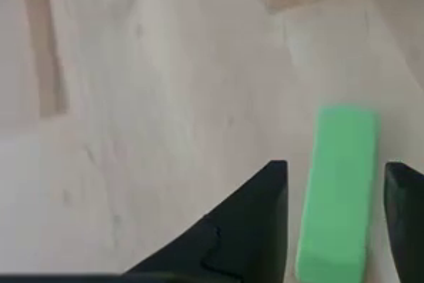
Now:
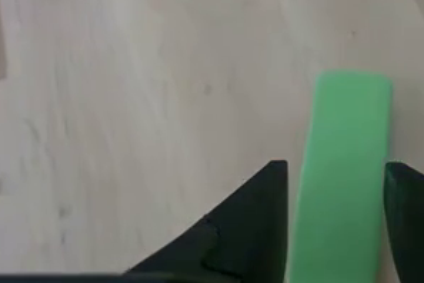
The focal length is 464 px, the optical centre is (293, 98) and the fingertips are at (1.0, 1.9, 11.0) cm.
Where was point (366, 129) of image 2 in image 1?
[357, 154]
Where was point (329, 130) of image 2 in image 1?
[328, 156]
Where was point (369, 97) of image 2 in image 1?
[360, 127]
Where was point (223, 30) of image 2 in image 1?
[242, 73]
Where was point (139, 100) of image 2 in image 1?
[174, 130]
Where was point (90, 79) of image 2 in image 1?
[135, 113]
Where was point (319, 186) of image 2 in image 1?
[321, 201]
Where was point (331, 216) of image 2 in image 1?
[330, 222]
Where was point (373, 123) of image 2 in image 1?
[363, 149]
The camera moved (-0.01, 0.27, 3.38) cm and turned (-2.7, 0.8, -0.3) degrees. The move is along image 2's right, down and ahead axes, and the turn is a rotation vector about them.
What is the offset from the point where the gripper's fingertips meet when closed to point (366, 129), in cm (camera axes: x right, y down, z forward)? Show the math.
Same point in image 1: (357, 154)
Lens distortion: small
Without the rotation = (357, 154) rotated by (2.7, -0.8, 0.3) degrees = (350, 132)
Parallax in x = 350 − 366 = -16 px
Pixels from centre = 350 − 293 = 57 px
Depth = (focal length × move right − pixels from centre × move ahead) ÷ parallax = (464 × (-0.01) − 57 × 3.38) ÷ (-16) = (-4.64 − 192.66) ÷ (-16) = -197.3 ÷ (-16) = 12.3 cm
Right of the camera = (x − centre x) × depth ÷ focal length = (366 − 293) × 12.3 ÷ 464 = 1.9 cm
Down from the camera = (y − centre y) × depth ÷ focal length = (129 − 98) × 12.3 ÷ 464 = 0.8 cm
From the fingertips = (right, down, depth) − fingertips = (1.9, 0.8, 12.3) − (1.0, 1.9, 11.0) = (0.9, -1.1, 1.3) cm
Is that point where the fingertips would close? no
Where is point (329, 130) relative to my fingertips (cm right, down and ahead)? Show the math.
Same point in image 1: (328, 156)
Lens distortion: small
Without the rotation = (328, 156) rotated by (2.7, -0.8, 0.3) degrees = (321, 134)
Parallax in x = 321 − 329 = -8 px, too small to triangulate
Depth by eye ≈ 12.8 cm
Right of the camera = (x − centre x) × depth ÷ focal length = (329 − 293) × 12.8 ÷ 464 = 1.0 cm
Down from the camera = (y − centre y) × depth ÷ focal length = (130 − 98) × 12.8 ÷ 464 = 0.9 cm
From the fingertips = (right, down, depth) − fingertips = (1.0, 0.9, 12.8) − (1.0, 1.9, 11.0) = (0.0, -1.0, 1.8) cm
Is that point where the fingertips would close? no
